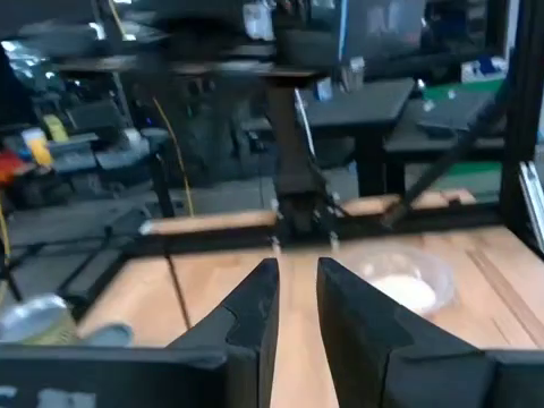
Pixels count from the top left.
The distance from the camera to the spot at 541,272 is 53 cm.
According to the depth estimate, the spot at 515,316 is 46 cm from the camera.
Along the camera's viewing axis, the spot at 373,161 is 99 cm out.
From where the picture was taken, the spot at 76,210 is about 351 cm away.
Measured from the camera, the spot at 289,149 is 59 cm away.
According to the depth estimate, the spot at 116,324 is 40 cm from the camera.
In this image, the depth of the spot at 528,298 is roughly 48 cm.
